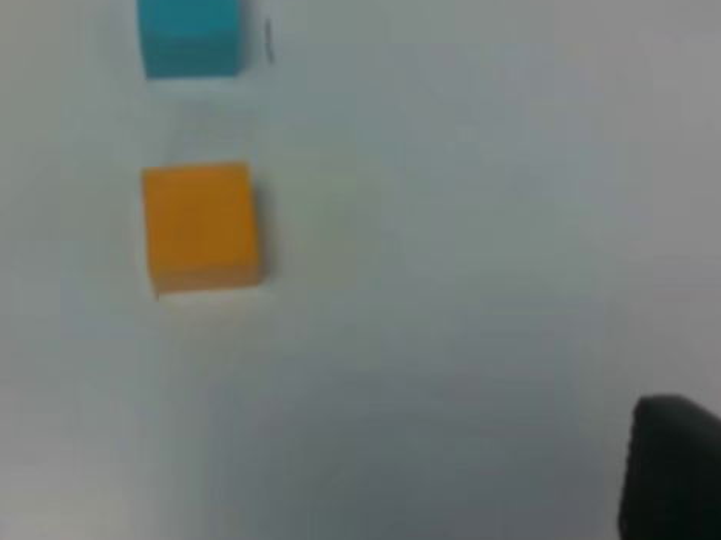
How should I move — left/right, up/down — so the gripper aims at the blue cube at (x=184, y=10)?
1: left by 3.2 centimetres, up by 1.0 centimetres 2: right by 3.2 centimetres, up by 1.0 centimetres

1

From the wrist camera view, how far is the orange cube at (x=199, y=227) from the fingertips?
1: 5.5 centimetres 2: 22.4 centimetres 3: 2.7 centimetres 4: 11.1 centimetres

2

Report the distance the blue cube at (x=184, y=10) lies ahead of the fingertips along the gripper's heading.
1: 27.6 centimetres 2: 121.2 centimetres 3: 57.9 centimetres

1

